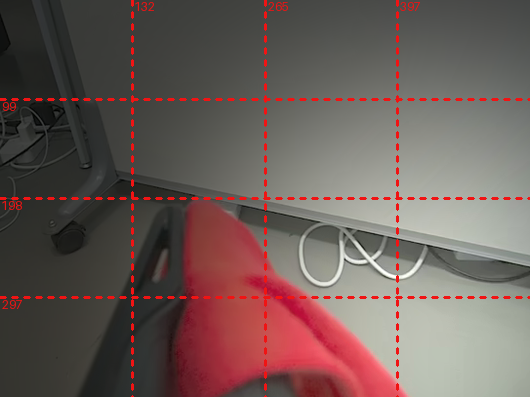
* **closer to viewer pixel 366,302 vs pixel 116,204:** Pixel 366,302
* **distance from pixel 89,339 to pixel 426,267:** 55.1 centimetres
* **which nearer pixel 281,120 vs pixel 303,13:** Pixel 303,13
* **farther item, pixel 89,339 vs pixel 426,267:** Pixel 426,267
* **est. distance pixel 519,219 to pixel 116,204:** 72.2 centimetres
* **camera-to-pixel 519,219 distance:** 69.1 centimetres
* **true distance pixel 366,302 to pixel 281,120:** 30.9 centimetres
